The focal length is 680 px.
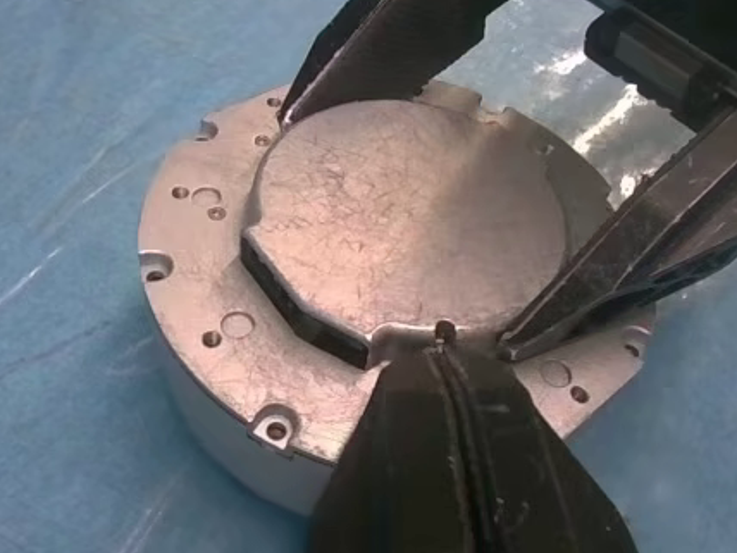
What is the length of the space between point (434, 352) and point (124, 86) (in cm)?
14.1

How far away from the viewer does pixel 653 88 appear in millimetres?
145

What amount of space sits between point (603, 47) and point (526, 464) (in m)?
0.113

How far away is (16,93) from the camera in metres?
0.185

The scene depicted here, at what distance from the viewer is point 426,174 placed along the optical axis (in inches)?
4.87

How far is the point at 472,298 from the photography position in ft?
0.357

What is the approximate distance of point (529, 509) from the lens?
0.063 metres

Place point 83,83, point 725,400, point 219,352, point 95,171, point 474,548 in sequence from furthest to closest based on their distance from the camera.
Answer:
point 83,83 > point 95,171 > point 725,400 > point 219,352 > point 474,548

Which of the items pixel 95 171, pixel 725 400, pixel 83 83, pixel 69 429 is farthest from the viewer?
pixel 83 83

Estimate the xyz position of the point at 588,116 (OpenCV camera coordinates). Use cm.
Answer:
(7.1, -5.1, 22.0)

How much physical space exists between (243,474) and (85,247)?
2.93 inches

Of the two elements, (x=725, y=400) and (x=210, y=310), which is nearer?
(x=210, y=310)

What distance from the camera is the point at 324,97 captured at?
0.132 m

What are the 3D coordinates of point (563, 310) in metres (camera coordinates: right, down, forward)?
(0.030, 0.005, 0.103)

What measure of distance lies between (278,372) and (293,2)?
0.173m

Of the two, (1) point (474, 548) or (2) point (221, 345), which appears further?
(2) point (221, 345)

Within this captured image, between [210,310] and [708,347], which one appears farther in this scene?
[708,347]

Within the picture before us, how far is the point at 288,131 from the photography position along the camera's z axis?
4.96 inches

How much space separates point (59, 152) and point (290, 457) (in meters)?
0.117

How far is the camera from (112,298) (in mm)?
148

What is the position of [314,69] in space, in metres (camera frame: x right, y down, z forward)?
(-0.010, -0.039, 0.130)

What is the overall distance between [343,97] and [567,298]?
0.061 m

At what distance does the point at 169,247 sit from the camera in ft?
0.379
